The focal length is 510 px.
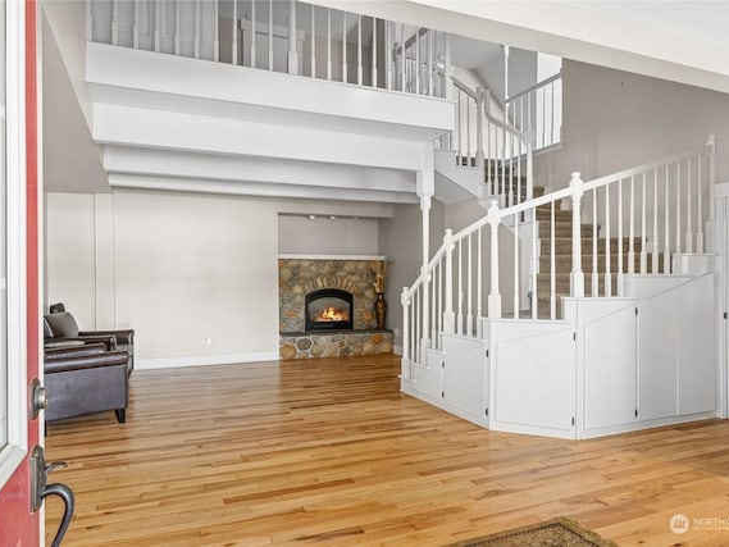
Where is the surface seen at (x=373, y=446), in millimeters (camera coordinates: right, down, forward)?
(66, 1297, 3789)

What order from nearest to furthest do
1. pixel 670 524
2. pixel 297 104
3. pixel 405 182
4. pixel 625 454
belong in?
pixel 670 524 < pixel 625 454 < pixel 297 104 < pixel 405 182

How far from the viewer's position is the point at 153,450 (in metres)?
3.74

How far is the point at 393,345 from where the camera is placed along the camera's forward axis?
8331mm

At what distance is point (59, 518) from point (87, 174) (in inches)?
163

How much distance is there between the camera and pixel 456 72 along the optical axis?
8.95 meters

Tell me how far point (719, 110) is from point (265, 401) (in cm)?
509

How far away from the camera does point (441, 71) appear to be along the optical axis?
6.50 m

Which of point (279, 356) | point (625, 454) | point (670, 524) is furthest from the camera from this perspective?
point (279, 356)

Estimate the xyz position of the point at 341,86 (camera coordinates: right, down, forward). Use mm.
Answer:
(-205, -1652, 4458)

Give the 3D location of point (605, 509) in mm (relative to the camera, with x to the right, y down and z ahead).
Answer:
(1314, 1287, 2784)

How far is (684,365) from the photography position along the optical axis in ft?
14.5

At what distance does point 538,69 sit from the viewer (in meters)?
7.83

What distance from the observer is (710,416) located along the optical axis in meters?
4.56

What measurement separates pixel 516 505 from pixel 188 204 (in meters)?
6.08

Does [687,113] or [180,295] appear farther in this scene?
[180,295]

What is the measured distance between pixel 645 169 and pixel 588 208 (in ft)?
5.99

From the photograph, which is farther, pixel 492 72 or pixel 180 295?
pixel 492 72

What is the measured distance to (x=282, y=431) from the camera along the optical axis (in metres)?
4.19

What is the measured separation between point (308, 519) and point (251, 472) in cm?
79

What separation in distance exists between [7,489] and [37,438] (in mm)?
262

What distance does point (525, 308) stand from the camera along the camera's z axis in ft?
19.2
